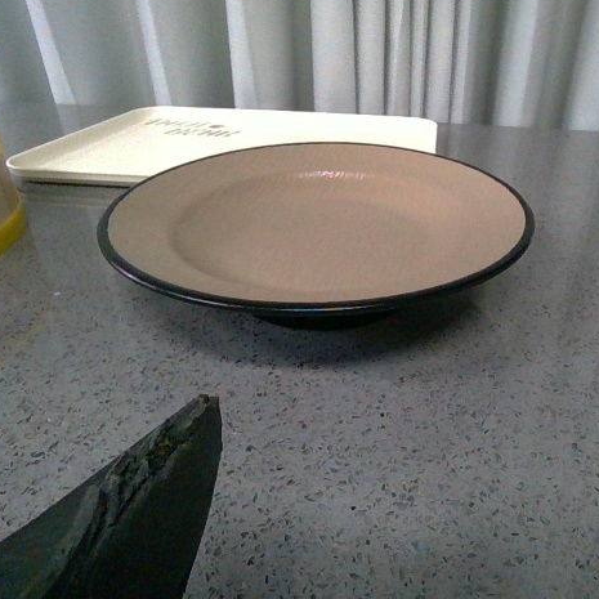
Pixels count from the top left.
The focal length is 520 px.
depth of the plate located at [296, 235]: 313 mm.
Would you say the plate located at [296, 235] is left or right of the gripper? Left.
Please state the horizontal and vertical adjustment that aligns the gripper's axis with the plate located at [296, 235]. 57 mm left, 55 mm down.
